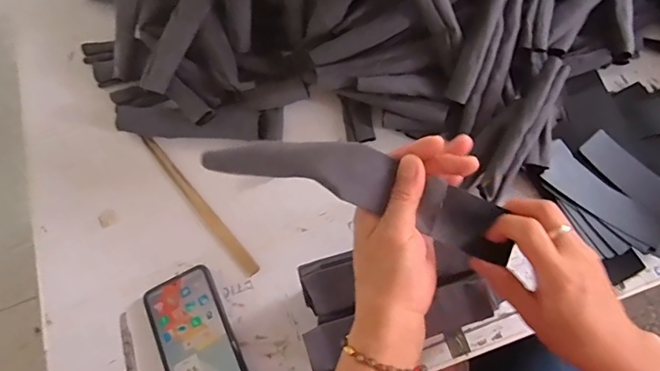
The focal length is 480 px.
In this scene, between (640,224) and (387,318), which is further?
(640,224)

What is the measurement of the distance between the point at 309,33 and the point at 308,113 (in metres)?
0.102

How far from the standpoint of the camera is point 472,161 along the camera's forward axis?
340 millimetres

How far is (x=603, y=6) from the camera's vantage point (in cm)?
59.3

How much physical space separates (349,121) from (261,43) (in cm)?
16.4

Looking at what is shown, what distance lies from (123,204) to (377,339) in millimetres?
430

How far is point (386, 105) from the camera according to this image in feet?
1.979

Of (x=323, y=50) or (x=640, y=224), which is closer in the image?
(x=640, y=224)

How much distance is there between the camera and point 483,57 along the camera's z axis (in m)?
0.556

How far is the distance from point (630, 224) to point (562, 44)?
0.773 ft

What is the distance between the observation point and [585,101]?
59.4 cm

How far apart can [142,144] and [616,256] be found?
1.984ft

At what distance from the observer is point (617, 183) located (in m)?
0.545

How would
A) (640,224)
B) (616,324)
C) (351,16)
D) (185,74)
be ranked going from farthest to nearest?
1. (185,74)
2. (351,16)
3. (640,224)
4. (616,324)

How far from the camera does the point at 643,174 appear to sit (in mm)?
548

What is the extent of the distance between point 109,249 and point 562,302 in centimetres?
52.2

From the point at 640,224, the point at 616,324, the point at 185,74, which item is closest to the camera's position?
the point at 616,324

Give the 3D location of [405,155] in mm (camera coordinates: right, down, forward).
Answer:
(57, -22, 356)

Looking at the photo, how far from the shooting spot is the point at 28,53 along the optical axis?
762 mm

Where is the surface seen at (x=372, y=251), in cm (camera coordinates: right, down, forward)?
(3.2, 4.8, 35.0)

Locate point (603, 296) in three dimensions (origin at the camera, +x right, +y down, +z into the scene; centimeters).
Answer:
(19.8, 8.0, 32.9)

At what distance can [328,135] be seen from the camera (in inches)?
24.83
